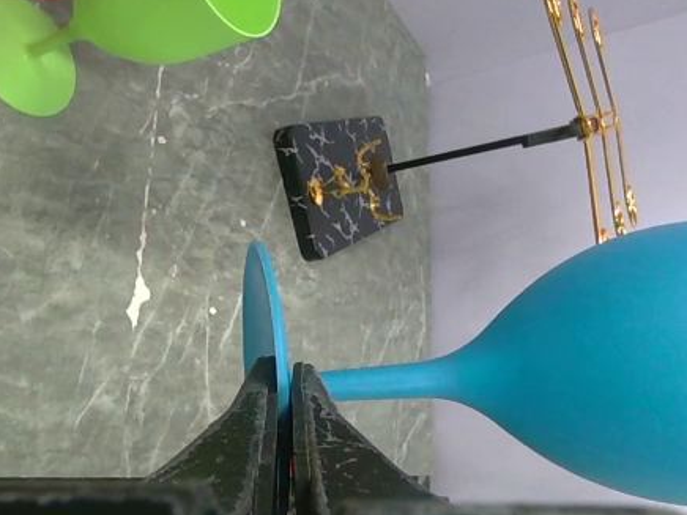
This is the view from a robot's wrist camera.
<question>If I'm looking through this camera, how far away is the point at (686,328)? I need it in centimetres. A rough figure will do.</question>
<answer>Looks like 15cm.</answer>
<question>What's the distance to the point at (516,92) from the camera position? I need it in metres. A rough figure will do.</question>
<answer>Estimated at 1.06m.</answer>
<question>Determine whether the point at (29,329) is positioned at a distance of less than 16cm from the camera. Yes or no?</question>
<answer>No</answer>
